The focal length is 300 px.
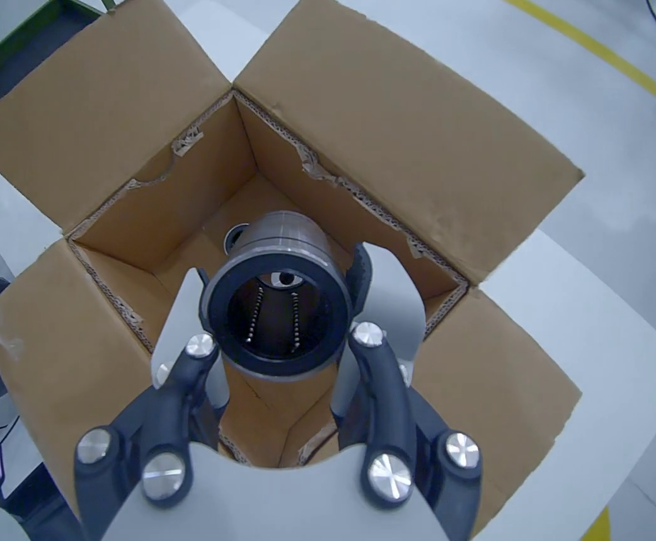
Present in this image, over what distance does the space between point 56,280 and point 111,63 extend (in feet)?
0.70

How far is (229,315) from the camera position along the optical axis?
104 mm

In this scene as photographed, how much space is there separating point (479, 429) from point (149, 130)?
391mm

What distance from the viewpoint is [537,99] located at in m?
1.32

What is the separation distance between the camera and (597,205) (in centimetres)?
118.7

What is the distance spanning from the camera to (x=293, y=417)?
0.37 meters

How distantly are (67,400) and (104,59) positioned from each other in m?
0.31

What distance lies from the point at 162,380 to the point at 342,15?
35.0 centimetres

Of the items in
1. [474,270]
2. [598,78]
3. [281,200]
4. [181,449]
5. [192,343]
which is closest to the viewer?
[181,449]

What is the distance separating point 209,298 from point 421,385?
0.638 ft

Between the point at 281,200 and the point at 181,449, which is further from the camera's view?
the point at 281,200

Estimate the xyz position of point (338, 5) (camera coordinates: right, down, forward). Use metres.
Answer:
(0.011, -0.260, 0.284)

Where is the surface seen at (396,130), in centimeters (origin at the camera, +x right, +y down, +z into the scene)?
(5.8, -12.3, 26.7)

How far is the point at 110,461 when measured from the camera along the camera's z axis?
6.0 centimetres

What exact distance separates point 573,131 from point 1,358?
1.81m

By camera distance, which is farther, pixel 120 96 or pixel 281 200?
pixel 281 200

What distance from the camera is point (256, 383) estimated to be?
0.37 meters

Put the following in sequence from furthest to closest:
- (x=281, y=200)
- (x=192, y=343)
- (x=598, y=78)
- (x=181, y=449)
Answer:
(x=598, y=78), (x=281, y=200), (x=192, y=343), (x=181, y=449)

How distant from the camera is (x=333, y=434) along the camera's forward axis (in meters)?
0.23

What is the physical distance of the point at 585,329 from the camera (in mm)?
411

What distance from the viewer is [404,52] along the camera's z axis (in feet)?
0.88

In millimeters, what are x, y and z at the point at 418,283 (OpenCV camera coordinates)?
(91, 14, 321)

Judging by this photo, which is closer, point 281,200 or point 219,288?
point 219,288
